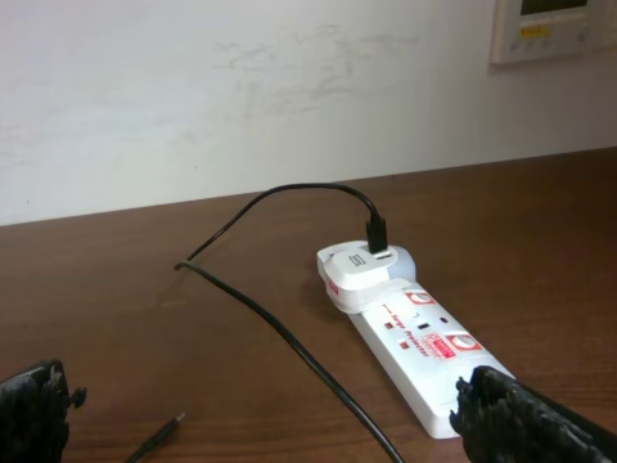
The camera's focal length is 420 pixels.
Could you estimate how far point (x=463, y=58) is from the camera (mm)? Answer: 563
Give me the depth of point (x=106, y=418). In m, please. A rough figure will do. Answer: 0.29
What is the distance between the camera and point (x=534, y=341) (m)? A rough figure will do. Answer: 0.33
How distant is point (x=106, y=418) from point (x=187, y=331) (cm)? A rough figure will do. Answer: 10
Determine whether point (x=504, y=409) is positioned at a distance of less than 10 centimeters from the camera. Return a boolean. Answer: true
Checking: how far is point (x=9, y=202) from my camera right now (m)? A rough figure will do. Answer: 0.59
